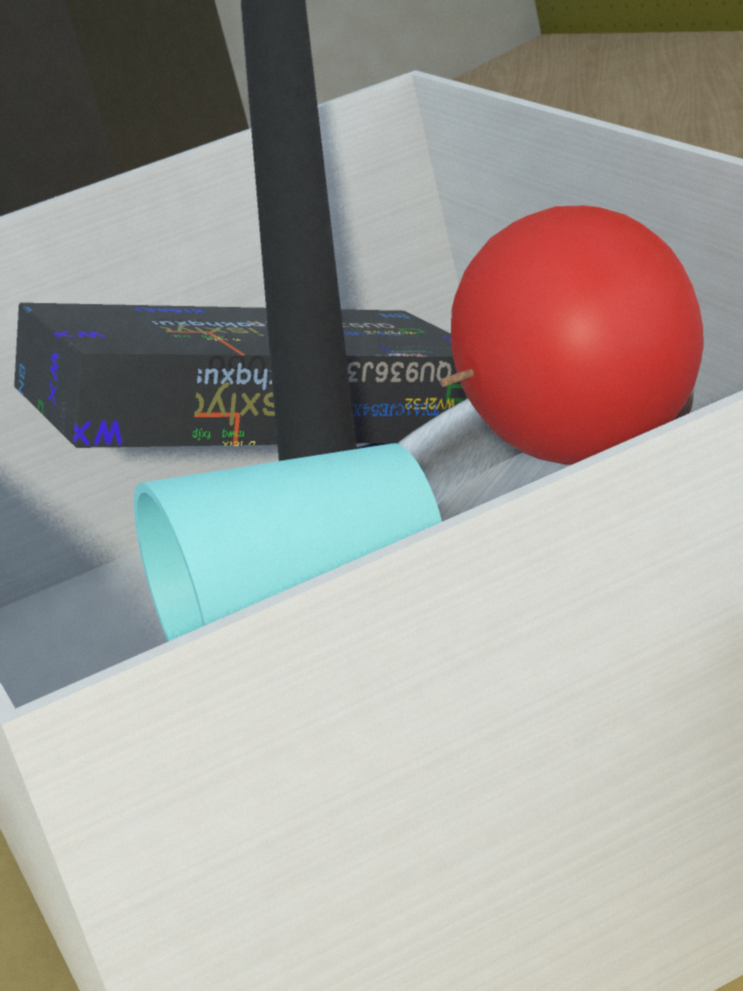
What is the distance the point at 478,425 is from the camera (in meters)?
0.64

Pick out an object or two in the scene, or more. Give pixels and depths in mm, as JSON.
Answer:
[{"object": "cup", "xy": [271, 527], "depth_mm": 498}]

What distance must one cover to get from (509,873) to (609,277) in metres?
0.17

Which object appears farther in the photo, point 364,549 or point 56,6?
point 56,6

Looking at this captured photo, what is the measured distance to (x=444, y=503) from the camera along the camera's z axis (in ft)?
2.04

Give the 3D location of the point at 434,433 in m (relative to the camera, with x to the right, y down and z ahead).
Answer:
(0.023, -0.023, 0.646)

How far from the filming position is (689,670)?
45.5 centimetres

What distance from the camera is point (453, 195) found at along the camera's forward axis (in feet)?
2.66

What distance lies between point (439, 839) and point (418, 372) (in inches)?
11.34

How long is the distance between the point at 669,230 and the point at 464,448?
11.0 cm

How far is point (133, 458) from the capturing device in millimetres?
804

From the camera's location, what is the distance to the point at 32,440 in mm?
782

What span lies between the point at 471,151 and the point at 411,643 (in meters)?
0.40

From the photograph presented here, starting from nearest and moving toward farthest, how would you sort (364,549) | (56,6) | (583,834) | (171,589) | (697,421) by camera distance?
(697,421)
(583,834)
(364,549)
(171,589)
(56,6)

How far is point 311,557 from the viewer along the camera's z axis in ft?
1.64

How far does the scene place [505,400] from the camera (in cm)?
52.6

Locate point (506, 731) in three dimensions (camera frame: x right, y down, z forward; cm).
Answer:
(3.3, 5.8, 43.6)

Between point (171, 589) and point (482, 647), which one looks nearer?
point (482, 647)
